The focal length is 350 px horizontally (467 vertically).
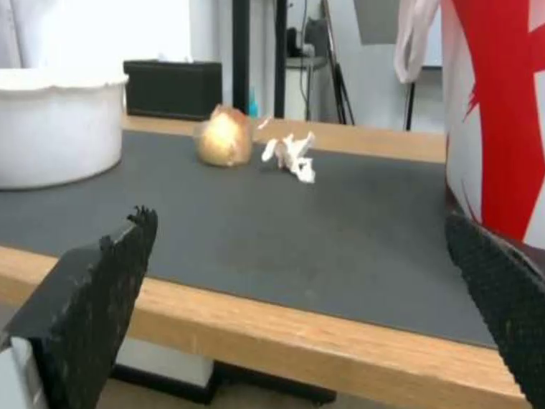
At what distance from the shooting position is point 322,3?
2.74 meters

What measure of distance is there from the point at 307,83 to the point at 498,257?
6.319 ft

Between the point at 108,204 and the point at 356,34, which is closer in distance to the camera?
the point at 108,204

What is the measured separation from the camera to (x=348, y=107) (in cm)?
281.2

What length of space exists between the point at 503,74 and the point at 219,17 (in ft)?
3.04

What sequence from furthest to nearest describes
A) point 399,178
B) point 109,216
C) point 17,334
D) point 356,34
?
point 356,34 > point 399,178 > point 109,216 > point 17,334

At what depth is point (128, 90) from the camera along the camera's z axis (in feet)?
2.71

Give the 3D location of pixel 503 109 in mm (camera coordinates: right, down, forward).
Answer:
(169, -52, 253)

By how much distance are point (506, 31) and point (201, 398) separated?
1.19 meters

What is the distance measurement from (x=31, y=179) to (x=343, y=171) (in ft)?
1.36

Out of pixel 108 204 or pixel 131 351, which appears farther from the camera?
pixel 131 351

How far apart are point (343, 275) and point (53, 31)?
102.8cm

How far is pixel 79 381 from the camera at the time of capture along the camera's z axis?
79 millimetres

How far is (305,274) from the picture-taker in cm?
31.0

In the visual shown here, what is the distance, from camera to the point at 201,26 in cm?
94.8

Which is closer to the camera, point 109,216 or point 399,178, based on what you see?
point 109,216

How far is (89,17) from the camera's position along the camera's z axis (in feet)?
3.08

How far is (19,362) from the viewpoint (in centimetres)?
6.6

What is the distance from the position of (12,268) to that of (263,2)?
4.217ft

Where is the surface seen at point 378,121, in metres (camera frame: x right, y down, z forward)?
(0.884, -0.520, 2.916)

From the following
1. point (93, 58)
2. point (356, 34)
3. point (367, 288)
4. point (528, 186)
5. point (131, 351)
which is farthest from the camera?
point (356, 34)

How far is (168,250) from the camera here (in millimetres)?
339

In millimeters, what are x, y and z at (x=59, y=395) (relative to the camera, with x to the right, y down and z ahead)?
(-46, 31, 73)
